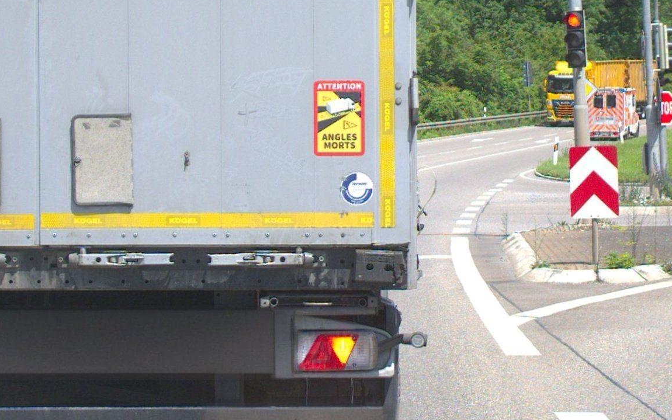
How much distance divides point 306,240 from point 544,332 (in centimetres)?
932

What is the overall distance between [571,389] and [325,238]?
5.80m

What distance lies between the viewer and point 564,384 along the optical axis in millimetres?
12412

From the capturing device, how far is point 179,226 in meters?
6.62

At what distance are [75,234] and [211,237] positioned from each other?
0.45 m

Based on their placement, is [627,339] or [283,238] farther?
[627,339]

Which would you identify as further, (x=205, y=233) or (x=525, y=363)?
(x=525, y=363)

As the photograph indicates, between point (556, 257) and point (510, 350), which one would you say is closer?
point (510, 350)

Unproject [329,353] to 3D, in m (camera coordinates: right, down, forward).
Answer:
(-0.02, 0.49, 6.87)

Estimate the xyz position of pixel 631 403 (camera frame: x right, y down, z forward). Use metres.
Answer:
(1.68, 1.10, 11.48)

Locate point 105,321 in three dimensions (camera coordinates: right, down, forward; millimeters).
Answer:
(-1258, 606, 10927)

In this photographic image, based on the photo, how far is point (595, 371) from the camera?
43.3 feet

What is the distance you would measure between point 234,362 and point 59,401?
52.9 inches

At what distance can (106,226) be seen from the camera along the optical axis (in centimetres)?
662

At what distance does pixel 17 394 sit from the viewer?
763 cm

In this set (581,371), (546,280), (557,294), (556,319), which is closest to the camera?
(581,371)

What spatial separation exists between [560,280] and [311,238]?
46.1ft

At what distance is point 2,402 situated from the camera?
780 centimetres

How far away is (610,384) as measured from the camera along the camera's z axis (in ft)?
40.8

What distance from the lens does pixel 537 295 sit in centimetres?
1916

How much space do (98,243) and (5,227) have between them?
1.07 feet

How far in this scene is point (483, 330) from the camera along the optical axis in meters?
15.7

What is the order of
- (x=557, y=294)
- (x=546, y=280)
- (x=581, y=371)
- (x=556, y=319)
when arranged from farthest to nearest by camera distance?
(x=546, y=280), (x=557, y=294), (x=556, y=319), (x=581, y=371)
